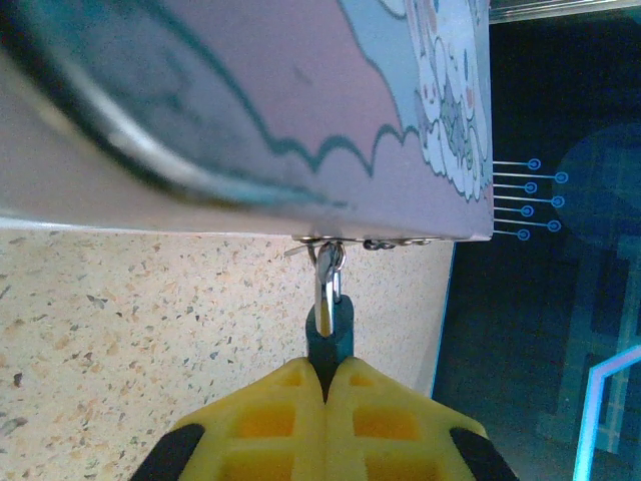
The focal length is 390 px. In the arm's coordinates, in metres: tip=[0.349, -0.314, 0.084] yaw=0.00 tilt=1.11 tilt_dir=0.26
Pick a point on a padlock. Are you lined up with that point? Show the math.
Padlock: pixel (331, 336)
Spot straight below the gripper: (133, 322)
Error right in the picture ≈ -0.003 m
Error up in the picture ≈ 0.014 m, after correcting for the viewing angle (in raw pixels, the point is below the landing spot)
Picture right, in the arm's axes = (cos(yaw), sin(yaw)) = (cos(0.00), sin(0.00)) = (1.000, 0.000)
Picture up, in the arm's axes = (-sin(yaw), cos(yaw)) = (0.000, 1.000)
Move = error right · picture right + error up · picture up = -0.003 · (1.000, 0.000) + 0.014 · (0.000, 1.000) = (-0.003, 0.014) m
Target = tip + move = (0.349, -0.314) + (-0.003, 0.014) = (0.346, -0.300) m
Length of the move = √((-0.003)² + 0.014²) = 0.014 m
Lined up (within 0.02 m)? 0.014 < 0.02, so yes
